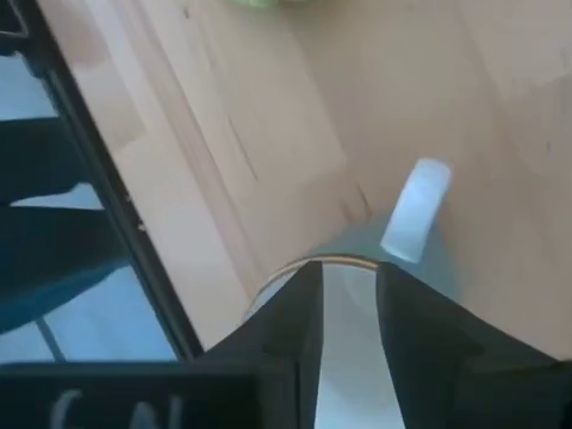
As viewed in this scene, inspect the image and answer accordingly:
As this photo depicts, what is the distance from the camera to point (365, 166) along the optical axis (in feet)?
0.791

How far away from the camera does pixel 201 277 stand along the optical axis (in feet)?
1.028

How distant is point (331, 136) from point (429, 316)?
0.188 metres

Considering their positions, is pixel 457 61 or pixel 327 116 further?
pixel 327 116

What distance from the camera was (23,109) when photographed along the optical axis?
1.108ft

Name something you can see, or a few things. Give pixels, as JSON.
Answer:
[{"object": "handle", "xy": [415, 213]}]

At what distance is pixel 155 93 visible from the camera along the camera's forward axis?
0.292m

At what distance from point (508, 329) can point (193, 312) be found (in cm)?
23.4

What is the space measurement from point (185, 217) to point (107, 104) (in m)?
0.106

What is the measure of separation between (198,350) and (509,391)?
317mm

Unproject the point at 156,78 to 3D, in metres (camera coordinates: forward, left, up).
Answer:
(0.288, 0.092, 0.098)

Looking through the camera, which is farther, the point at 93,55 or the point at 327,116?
the point at 93,55

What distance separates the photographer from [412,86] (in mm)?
219

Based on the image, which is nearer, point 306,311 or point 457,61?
point 306,311

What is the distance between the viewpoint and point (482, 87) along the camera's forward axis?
20.4cm

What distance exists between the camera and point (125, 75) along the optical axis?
29.9cm

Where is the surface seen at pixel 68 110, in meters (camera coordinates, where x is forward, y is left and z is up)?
(0.325, 0.173, 0.083)

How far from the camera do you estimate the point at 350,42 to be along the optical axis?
0.228 metres
